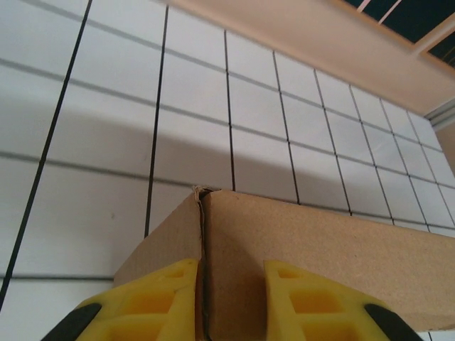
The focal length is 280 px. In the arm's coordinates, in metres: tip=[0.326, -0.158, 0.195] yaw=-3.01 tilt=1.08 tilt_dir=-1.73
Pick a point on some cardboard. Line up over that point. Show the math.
Cardboard: pixel (229, 230)
Where the gripper would land: (230, 274)
Error right in the image ≈ -0.001 m
Error up in the image ≈ 0.014 m
Image right, in the arm's axes = (cos(yaw), sin(yaw)) = (cos(-3.01), sin(-3.01)) = (-0.991, -0.131)
Image up, in the arm's axes = (-sin(yaw), cos(yaw)) = (0.131, -0.991)
Move = error right × image right + error up × image up = -0.001 × (-0.991, -0.131) + 0.014 × (0.131, -0.991) = (0.003, -0.014) m
New position = tip + move = (0.326, -0.158) + (0.003, -0.014) = (0.329, -0.172) m
Length of the move = √(0.003² + (-0.014)²) = 0.014 m
Lined up already (within 0.02 m)? 0.014 < 0.02, so yes
